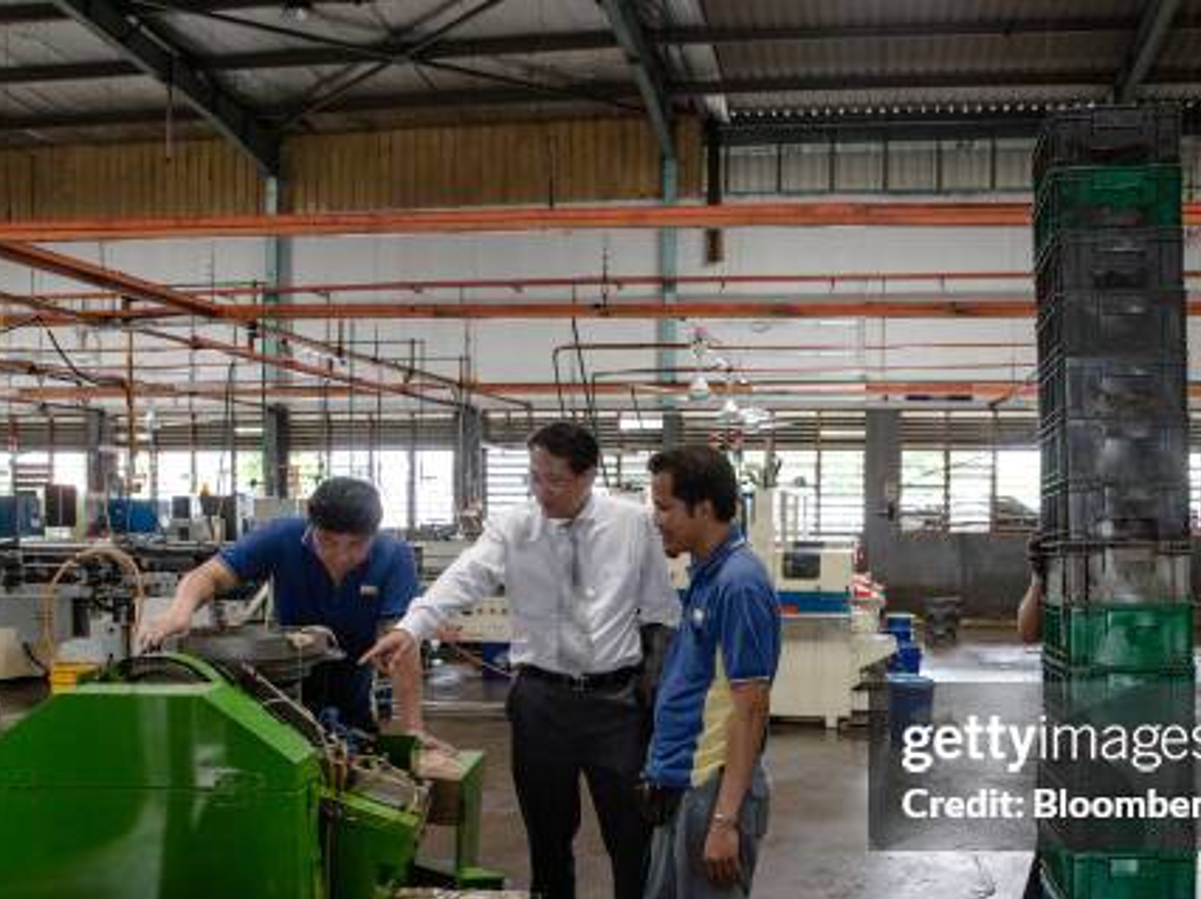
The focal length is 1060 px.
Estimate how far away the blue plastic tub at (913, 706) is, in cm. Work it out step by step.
Edges: (898, 674), (898, 738)
Real size ≈ 35.5 cm
Size in the image = 738 - 674 = 64 px
Depth = focal length × real size / size in the image = 1060 × 35.5 / 64 = 588.0 cm
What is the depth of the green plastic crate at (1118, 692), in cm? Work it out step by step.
Edges: (1041, 690), (1195, 697)
Real size ≈ 35.6 cm
Size in the image = √((1195 - 1041)² + (697 - 690)²) = 154 px
Depth = focal length × real size / size in the image = 1060 × 35.6 / 154 = 245.0 cm
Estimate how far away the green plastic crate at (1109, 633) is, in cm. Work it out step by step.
Edges: (1042, 638), (1194, 638)
Real size ≈ 34.9 cm
Size in the image = 1194 - 1042 = 152 px
Depth = focal length × real size / size in the image = 1060 × 34.9 / 152 = 243.4 cm
